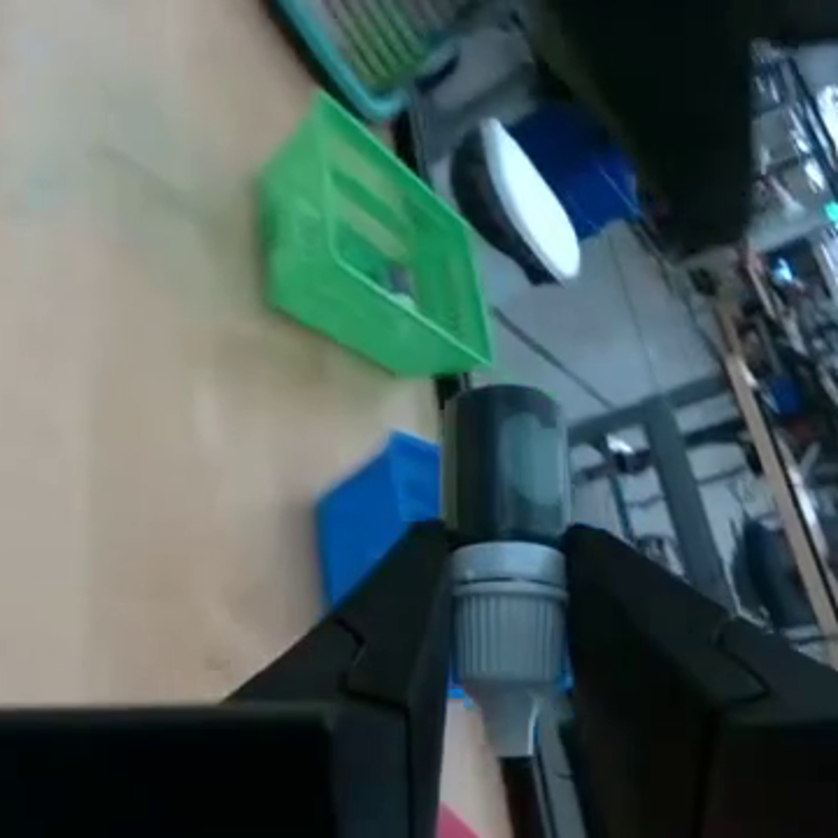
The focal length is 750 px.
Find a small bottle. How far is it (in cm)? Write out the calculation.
Pixel: (506, 503)
Opposite edges: (506, 387), (506, 757)
Apparent size = 757 − 387 = 370 px
Actual size ≈ 5.0 cm
Depth = focal length × actual size / apparent size = 750 × 5.0 / 370 = 10.1 cm
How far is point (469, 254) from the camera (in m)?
0.483
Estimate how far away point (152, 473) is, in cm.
28.3
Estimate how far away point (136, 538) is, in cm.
26.7
